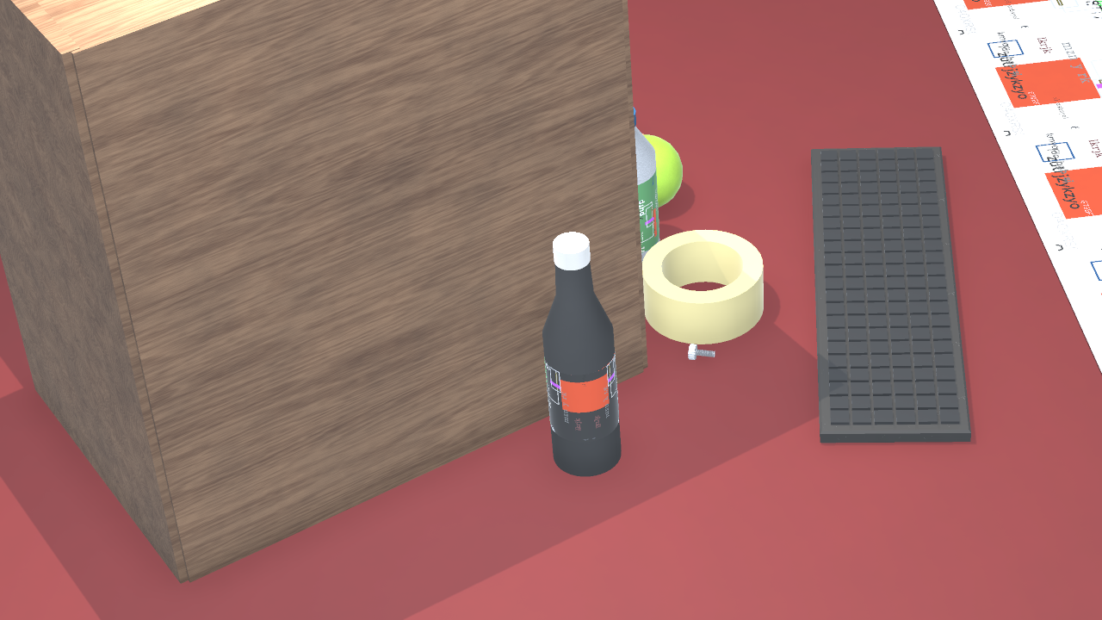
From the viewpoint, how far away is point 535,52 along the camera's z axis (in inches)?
77.36

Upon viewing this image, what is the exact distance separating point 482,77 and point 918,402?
50.1cm

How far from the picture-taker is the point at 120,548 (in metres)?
2.093

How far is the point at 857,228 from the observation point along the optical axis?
235.3cm

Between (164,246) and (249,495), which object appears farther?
(249,495)

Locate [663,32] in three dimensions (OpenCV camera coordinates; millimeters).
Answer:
(123, -304, 2683)

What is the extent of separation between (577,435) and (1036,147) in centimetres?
189.1

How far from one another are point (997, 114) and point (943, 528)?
6.355 ft

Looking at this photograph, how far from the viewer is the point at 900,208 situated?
2375mm

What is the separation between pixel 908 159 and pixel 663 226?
25.7cm

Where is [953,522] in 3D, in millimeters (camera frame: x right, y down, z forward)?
(337, 178, 2049)

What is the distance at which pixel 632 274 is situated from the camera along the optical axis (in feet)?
7.074

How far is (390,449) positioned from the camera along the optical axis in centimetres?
210.3

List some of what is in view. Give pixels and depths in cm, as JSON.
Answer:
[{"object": "bottle", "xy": [580, 367], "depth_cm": 204.7}]

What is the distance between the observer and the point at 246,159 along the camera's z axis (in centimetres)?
186.1

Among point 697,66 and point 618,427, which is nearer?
point 618,427

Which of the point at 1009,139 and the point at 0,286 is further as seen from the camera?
the point at 1009,139

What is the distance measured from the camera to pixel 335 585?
2040 mm
